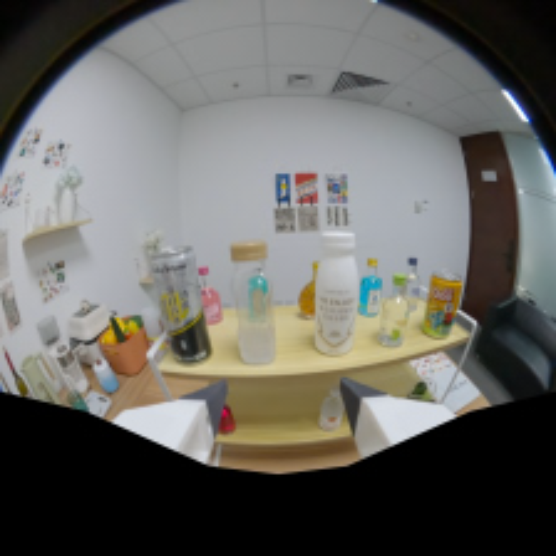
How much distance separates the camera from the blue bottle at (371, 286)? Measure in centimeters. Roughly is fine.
34 cm.
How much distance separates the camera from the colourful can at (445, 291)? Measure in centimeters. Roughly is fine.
23 cm.
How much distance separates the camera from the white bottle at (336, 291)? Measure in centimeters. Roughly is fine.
23 cm.
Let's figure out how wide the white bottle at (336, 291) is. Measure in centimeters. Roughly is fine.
5 cm.
